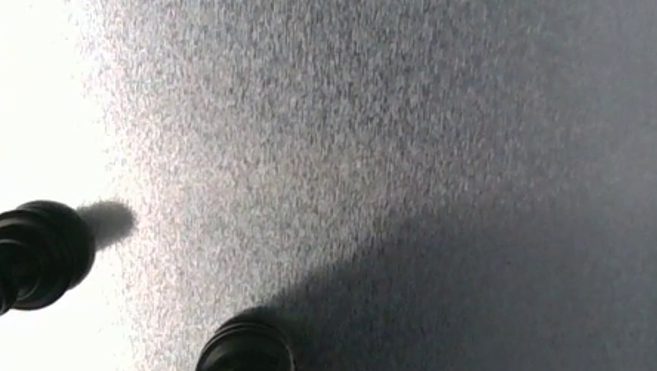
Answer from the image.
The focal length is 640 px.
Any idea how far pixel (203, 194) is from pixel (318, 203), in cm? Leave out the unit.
1.8
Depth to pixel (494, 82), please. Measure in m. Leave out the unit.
0.096
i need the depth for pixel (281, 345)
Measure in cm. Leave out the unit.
9.8
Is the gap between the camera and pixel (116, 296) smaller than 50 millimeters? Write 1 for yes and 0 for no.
0
